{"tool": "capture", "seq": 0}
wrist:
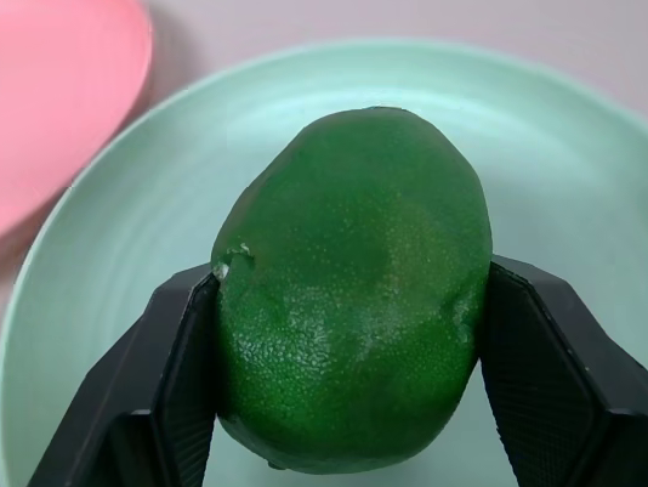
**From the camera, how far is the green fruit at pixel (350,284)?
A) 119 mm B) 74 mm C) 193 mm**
B) 74 mm

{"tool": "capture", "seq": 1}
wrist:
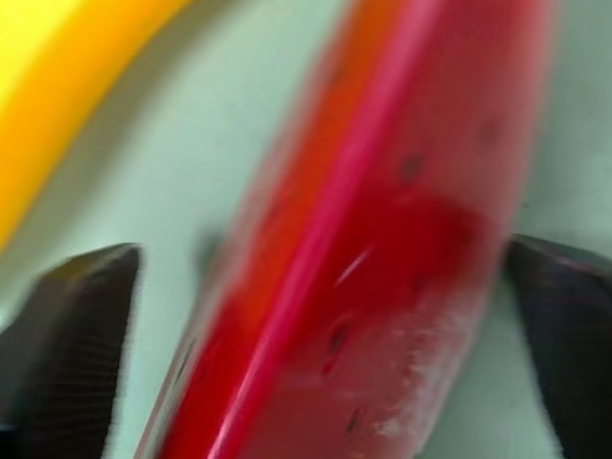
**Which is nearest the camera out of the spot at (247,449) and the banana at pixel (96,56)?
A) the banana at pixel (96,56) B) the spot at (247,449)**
B) the spot at (247,449)

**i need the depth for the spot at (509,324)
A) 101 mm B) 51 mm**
A) 101 mm

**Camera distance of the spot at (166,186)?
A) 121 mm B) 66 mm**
A) 121 mm

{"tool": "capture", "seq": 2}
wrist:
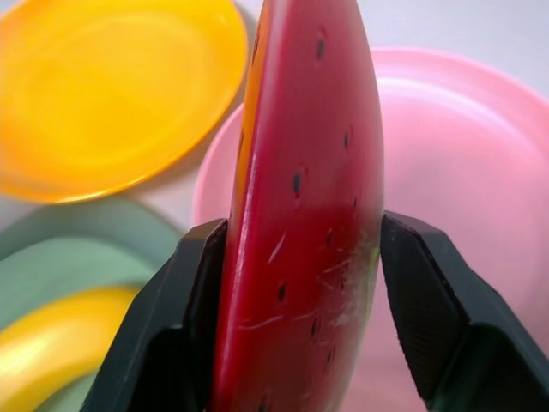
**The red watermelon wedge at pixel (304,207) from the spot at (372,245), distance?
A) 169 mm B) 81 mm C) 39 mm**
C) 39 mm

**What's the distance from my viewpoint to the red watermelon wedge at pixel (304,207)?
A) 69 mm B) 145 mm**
A) 69 mm

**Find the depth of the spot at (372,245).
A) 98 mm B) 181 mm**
A) 98 mm

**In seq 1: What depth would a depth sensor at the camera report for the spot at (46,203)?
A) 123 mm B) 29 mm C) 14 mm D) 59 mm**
A) 123 mm

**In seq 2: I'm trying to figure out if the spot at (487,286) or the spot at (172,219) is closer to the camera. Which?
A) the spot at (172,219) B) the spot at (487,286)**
B) the spot at (487,286)

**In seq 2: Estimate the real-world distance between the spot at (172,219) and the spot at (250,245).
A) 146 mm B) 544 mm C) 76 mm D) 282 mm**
A) 146 mm

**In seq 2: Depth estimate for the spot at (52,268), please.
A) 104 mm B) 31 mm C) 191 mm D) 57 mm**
C) 191 mm

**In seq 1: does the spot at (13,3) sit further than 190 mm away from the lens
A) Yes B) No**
B) No

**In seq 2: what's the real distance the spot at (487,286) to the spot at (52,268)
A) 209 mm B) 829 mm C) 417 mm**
A) 209 mm

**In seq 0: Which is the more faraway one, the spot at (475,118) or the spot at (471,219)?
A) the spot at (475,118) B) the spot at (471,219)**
A) the spot at (475,118)

